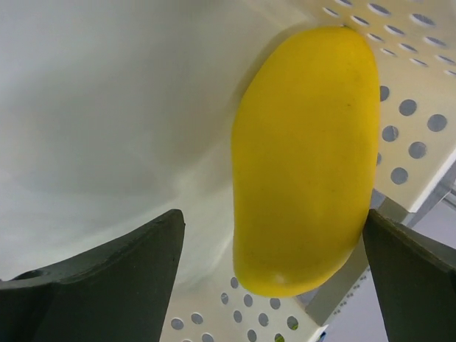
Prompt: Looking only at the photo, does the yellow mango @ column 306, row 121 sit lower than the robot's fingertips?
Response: No.

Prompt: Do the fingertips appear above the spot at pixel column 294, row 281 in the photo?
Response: Yes.

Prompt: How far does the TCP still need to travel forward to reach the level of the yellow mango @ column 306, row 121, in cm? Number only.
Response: 1.5

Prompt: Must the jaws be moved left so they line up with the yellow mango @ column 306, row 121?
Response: No.

